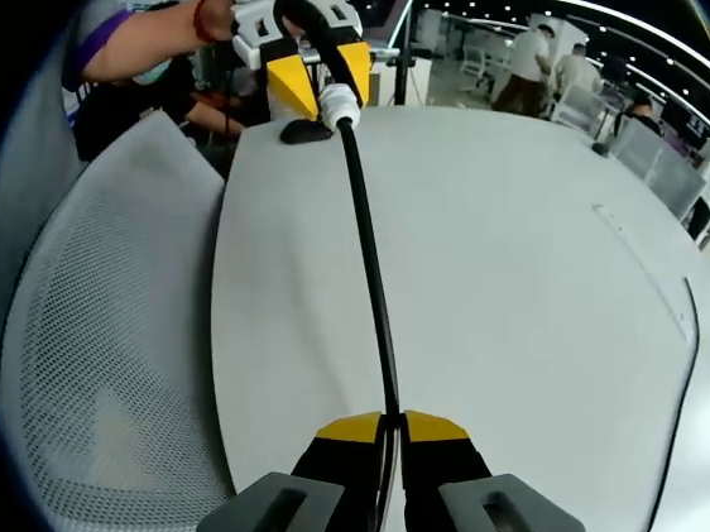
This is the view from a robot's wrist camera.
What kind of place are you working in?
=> You are in a bright indoor workspace, like an office or lab, with desks, chairs and people in the background.
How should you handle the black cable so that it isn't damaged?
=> Grip it gently and avoid sharp bends.
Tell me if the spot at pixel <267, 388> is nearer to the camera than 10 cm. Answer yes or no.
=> No
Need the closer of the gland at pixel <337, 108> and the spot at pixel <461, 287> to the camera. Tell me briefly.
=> Closer: the gland at pixel <337, 108>
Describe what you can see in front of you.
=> Your yellow-tipped gripper jaws are holding a black cable over a white table, and a second gripper with yellow tips is at the far end near a white ribbed fitting on the cable. A light mesh chair back is on the left, and a person's arm reaches in at the upper left. Several people and more chairs are in the background of the room.
